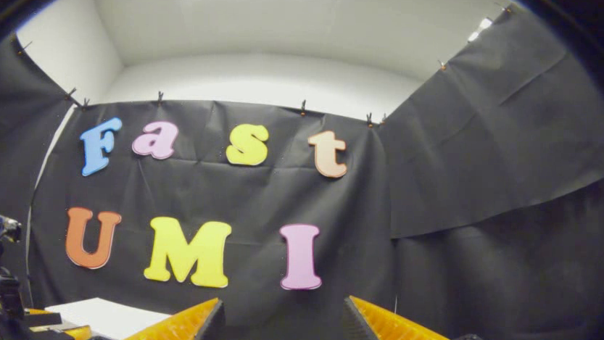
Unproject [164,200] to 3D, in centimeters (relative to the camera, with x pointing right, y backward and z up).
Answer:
(-60.6, -88.7, -13.2)

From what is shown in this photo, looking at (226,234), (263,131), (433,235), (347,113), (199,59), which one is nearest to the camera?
(433,235)

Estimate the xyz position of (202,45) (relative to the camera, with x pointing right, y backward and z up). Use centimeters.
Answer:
(-86.1, -175.2, 140.2)

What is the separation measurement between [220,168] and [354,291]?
86.6 cm

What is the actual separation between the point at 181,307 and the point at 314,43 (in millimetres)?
2474

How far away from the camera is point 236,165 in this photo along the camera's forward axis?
3.422 feet

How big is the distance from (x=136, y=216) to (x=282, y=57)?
1901 millimetres

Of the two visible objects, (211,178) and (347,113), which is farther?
(347,113)

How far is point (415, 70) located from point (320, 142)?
1926mm

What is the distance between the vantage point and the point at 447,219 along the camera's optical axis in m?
0.726

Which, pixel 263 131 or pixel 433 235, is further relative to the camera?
pixel 263 131

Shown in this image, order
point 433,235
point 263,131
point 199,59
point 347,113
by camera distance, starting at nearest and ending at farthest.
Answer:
point 433,235
point 263,131
point 347,113
point 199,59

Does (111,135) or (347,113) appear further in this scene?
(347,113)

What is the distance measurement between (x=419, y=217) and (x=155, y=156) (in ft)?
4.032

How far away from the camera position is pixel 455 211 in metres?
0.697

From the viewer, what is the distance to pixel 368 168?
3.868ft

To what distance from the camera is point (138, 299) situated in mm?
629

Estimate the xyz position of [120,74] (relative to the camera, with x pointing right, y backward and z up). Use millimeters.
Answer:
(-1611, -1498, 1149)

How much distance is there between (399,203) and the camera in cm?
101.5

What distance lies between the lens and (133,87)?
1.437m

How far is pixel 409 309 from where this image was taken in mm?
719

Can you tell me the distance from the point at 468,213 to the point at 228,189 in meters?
0.970

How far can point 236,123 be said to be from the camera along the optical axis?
3.809ft
